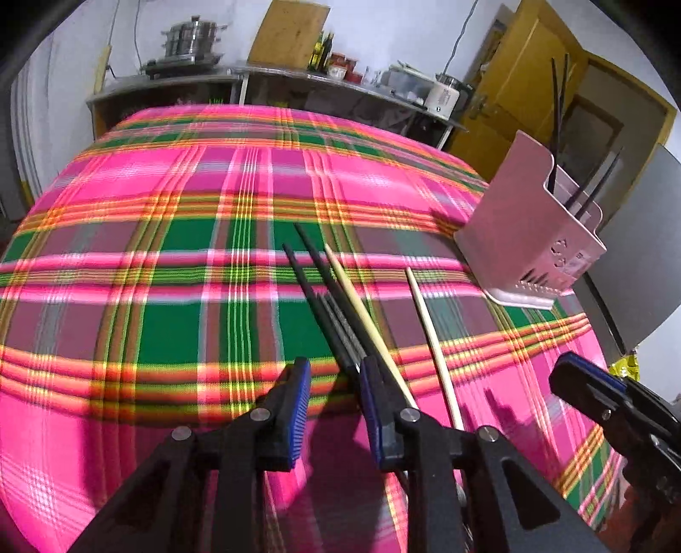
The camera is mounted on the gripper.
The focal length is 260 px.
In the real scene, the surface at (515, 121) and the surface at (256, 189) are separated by 179.1cm, point to point.
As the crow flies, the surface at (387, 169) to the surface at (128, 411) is 35.4cm.
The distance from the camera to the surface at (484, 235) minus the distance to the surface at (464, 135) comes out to -94.1cm.
